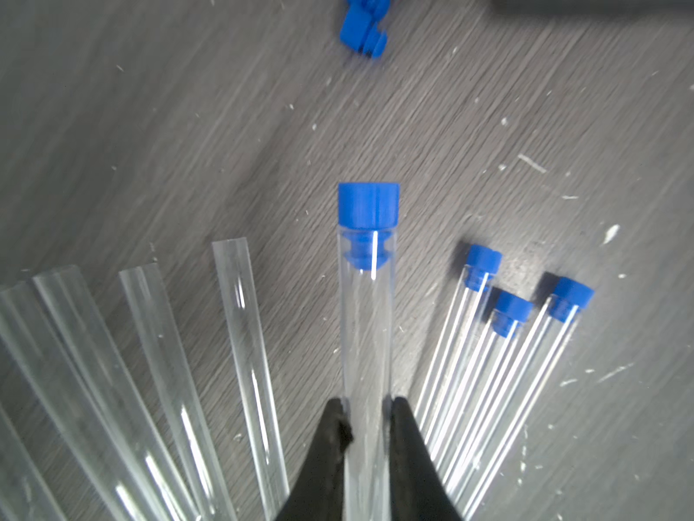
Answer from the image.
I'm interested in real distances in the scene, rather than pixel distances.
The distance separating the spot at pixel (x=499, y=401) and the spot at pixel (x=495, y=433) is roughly 1.7 centimetres.
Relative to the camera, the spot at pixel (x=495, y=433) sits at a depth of 16.1 centimetres.
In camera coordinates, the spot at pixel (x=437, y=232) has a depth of 15.0 centimetres.
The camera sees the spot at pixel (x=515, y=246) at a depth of 15.1 centimetres.
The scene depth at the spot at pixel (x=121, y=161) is 14.6 centimetres.
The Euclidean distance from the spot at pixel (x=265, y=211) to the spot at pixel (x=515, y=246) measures 13.2 centimetres.
